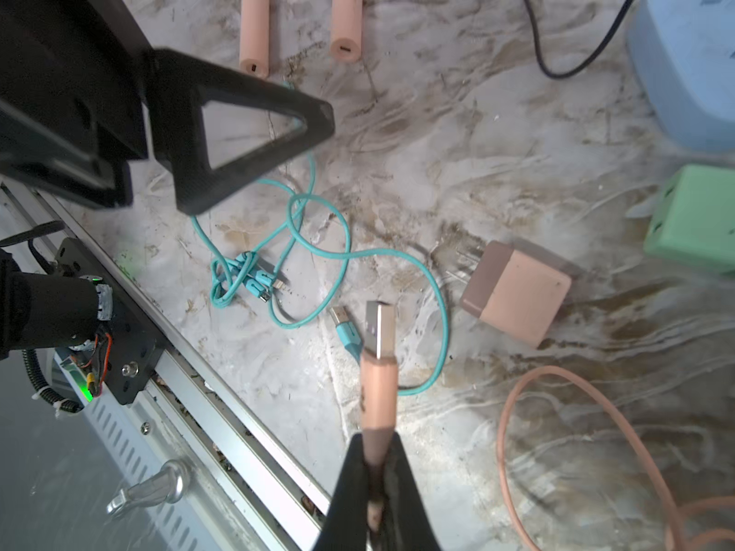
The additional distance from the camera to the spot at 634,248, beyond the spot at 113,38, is 5.8cm.
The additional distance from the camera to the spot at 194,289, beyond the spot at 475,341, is 9.7cm.
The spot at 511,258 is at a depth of 16.4cm.
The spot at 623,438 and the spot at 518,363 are 5.8cm apart.
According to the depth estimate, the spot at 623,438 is 15.7cm from the camera.
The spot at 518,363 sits 17.9cm from the camera.
